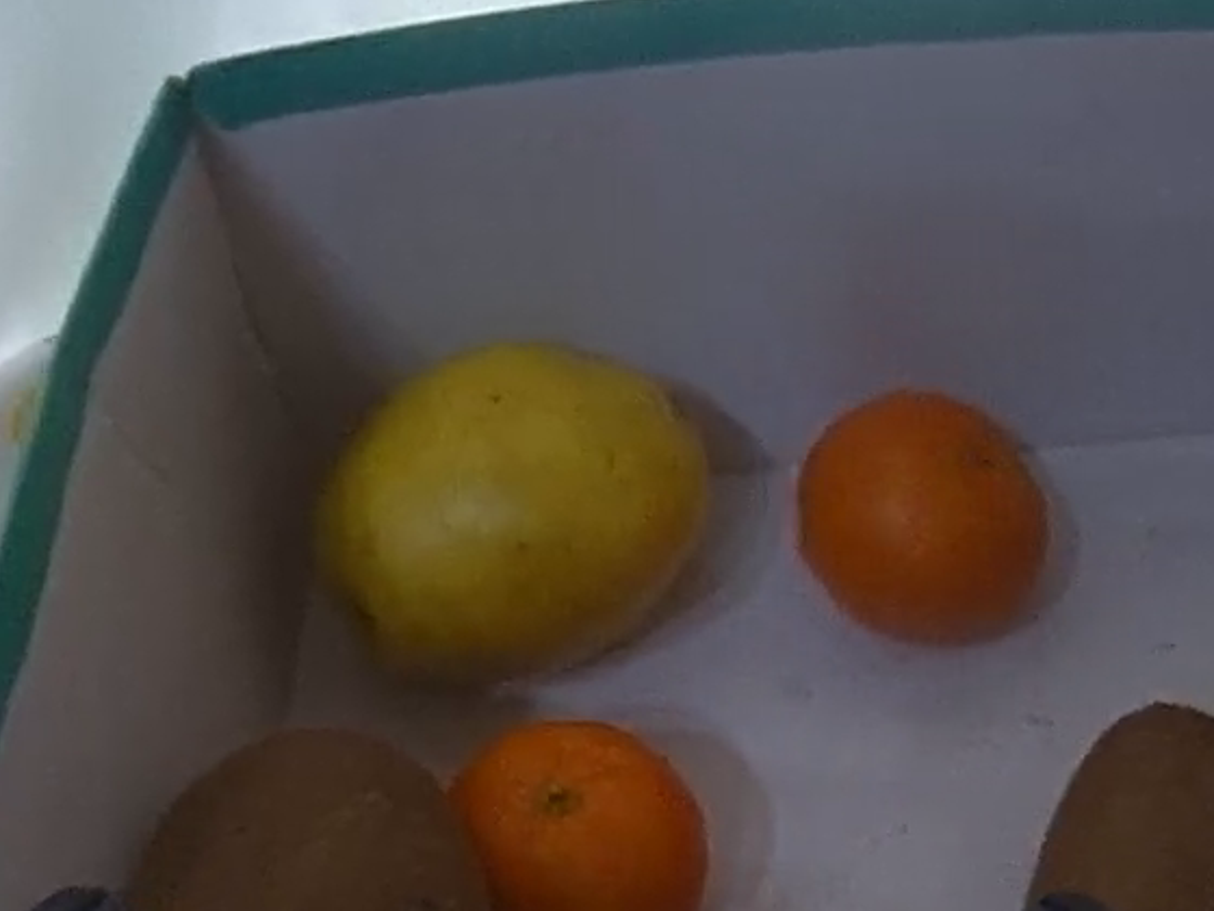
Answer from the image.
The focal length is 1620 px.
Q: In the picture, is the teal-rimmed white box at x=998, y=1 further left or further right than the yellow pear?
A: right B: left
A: A: right
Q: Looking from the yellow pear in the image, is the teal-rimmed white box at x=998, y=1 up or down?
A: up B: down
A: A: up
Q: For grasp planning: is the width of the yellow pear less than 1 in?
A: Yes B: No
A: B: No
